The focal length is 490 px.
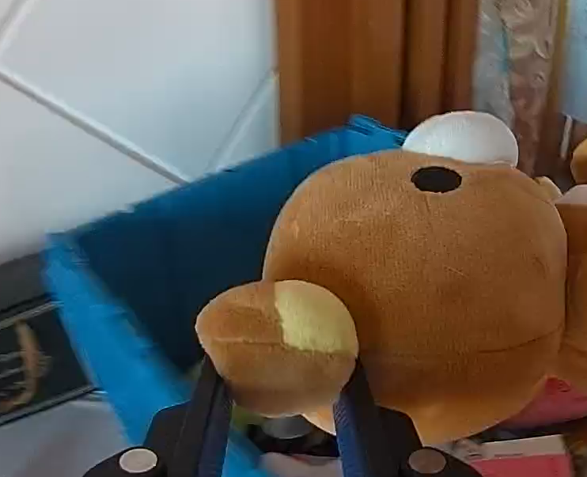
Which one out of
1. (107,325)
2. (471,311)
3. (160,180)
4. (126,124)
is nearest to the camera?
(471,311)

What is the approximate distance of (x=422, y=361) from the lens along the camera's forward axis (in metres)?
0.112

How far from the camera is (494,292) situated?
0.363 feet

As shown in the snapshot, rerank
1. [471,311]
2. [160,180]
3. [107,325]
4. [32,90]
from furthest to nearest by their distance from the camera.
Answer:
[160,180]
[32,90]
[107,325]
[471,311]

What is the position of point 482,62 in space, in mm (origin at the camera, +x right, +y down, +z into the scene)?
(422, -390, 979)

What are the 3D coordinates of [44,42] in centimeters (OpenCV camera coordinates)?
(-31.7, -25.4, 53.0)

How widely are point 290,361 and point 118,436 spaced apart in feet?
1.775

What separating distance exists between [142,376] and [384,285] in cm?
19.7

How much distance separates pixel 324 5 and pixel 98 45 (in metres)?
0.339

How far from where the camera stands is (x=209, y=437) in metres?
0.085

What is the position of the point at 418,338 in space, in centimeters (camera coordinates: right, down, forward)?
(3.0, 2.4, 11.1)

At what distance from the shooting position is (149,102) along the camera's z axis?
672 millimetres

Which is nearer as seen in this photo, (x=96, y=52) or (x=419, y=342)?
(x=419, y=342)

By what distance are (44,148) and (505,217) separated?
624mm

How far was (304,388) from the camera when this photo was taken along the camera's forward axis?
0.337ft

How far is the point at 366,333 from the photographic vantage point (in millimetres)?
114

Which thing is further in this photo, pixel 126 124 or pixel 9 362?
pixel 126 124

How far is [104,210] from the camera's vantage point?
0.692m

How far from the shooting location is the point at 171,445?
8.1cm

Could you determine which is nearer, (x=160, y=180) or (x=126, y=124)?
(x=126, y=124)

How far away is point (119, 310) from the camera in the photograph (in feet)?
0.993
